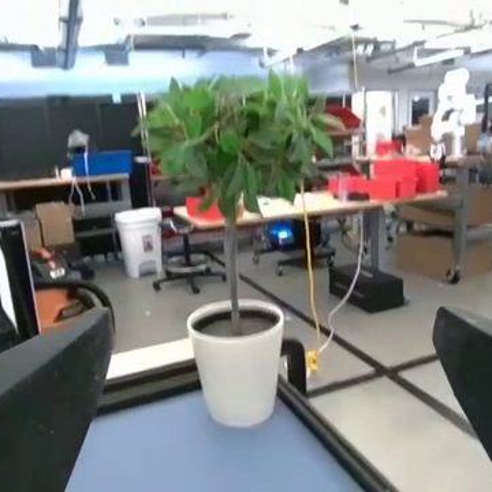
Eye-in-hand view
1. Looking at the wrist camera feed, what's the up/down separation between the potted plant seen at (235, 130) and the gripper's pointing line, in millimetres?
up by 6 mm
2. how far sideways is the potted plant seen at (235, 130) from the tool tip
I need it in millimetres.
left by 6 mm
